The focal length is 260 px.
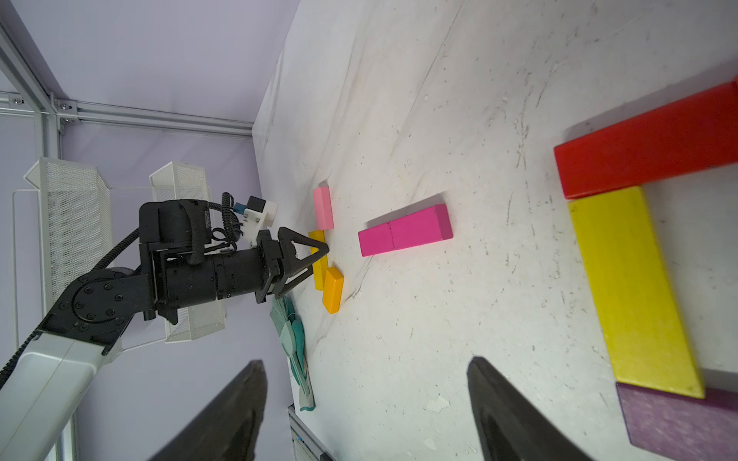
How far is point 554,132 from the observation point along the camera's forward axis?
15.8 cm

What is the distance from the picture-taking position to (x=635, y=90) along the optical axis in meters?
0.129

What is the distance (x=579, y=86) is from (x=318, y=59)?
34.6cm

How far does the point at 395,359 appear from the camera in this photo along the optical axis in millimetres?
300

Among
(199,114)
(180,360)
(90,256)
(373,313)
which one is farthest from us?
(199,114)

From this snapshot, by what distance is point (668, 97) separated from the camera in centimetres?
12.1

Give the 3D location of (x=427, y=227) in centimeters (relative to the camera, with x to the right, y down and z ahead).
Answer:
(5.5, 0.2, 22.7)

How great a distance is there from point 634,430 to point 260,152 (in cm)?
74.7

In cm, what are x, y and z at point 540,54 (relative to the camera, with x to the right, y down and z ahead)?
(10.9, -9.9, 16.0)

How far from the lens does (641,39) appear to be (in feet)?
0.413

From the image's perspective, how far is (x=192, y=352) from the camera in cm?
61.0

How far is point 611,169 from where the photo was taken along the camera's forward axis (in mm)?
128

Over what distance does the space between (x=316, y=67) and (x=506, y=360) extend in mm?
415

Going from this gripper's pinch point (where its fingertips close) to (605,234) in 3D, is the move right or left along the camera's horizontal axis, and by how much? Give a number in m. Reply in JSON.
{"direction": "right", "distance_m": 0.123}

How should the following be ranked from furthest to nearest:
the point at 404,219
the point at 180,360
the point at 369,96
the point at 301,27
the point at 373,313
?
the point at 180,360 > the point at 301,27 > the point at 373,313 > the point at 369,96 > the point at 404,219

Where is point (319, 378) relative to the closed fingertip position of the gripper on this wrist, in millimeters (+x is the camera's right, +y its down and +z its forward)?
(-85, 221, 398)

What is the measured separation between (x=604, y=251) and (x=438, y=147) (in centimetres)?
13.4

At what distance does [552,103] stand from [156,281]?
0.397 meters

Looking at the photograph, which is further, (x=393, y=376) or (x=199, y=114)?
(x=199, y=114)

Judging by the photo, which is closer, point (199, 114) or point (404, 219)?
point (404, 219)

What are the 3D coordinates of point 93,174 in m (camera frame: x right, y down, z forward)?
(-0.490, -0.085, 0.466)

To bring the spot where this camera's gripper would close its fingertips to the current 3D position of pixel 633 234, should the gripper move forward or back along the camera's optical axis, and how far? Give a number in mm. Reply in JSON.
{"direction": "forward", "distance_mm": 29}

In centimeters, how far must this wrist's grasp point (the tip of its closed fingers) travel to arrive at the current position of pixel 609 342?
13.3

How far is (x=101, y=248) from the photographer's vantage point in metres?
0.473

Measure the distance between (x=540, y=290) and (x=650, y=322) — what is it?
0.053 m

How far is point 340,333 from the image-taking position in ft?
1.332

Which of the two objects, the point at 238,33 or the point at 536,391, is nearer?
the point at 536,391
